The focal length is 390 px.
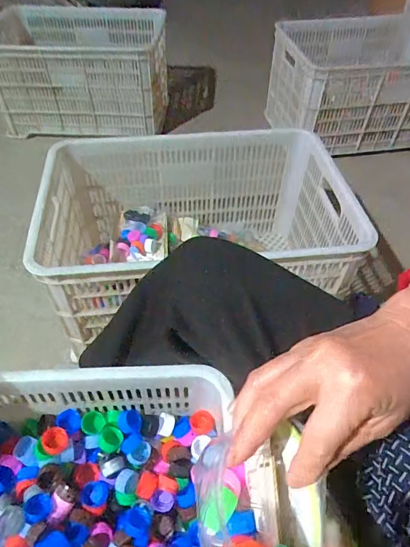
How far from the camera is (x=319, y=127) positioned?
1.29 meters

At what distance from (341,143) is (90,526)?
130.6cm

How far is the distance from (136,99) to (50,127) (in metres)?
0.34

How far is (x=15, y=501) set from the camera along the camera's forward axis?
488 mm

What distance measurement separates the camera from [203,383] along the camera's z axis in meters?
0.51

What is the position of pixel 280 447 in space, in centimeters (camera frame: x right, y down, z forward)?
(5.7, 13.1, 28.7)

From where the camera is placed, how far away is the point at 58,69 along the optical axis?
129.2 centimetres

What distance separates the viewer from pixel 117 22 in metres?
1.54

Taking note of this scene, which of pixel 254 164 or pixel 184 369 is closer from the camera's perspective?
pixel 184 369

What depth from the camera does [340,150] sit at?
1.37 m

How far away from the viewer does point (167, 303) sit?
20.37 inches

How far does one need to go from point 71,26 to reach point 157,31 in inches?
13.55

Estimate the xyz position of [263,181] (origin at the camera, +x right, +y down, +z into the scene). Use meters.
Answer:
(0.150, -0.235, 1.023)

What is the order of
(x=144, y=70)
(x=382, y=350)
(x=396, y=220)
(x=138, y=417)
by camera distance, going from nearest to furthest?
(x=382, y=350) → (x=138, y=417) → (x=144, y=70) → (x=396, y=220)

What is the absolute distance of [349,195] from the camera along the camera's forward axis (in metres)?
0.76

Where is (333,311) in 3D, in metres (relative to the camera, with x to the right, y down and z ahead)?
(0.151, 0.046, 0.458)

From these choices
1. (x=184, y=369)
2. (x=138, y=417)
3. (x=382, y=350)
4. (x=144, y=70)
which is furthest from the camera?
(x=144, y=70)

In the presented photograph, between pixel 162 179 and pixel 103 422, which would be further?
pixel 162 179

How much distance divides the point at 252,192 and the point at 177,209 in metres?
0.20

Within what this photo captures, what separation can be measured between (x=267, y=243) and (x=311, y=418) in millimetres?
903

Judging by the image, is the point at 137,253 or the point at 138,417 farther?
the point at 137,253

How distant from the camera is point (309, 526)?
241mm

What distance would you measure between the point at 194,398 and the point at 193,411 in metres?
0.04
